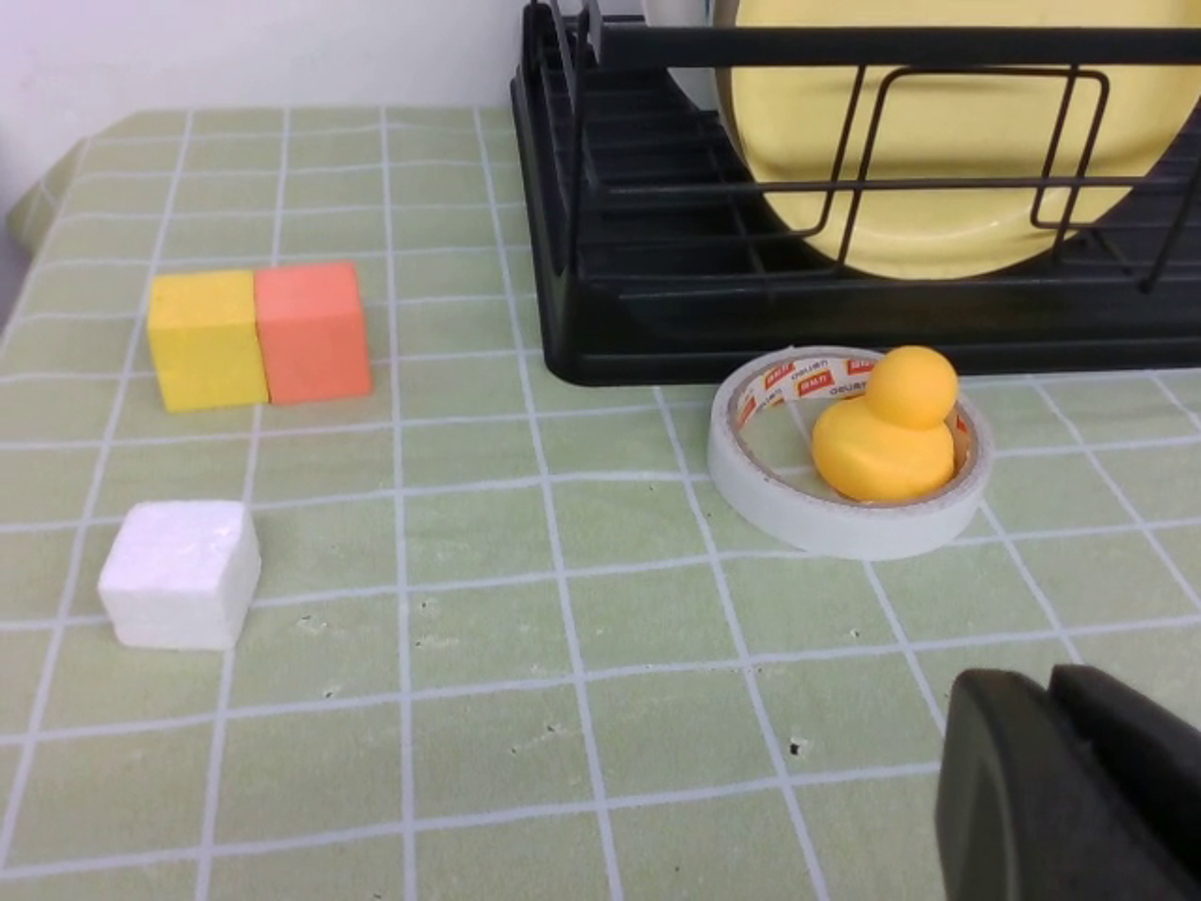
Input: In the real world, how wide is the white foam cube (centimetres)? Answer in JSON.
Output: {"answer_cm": 4.5}
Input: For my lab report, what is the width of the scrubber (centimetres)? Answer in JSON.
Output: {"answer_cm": null}
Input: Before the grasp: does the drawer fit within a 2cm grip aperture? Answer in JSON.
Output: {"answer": null}
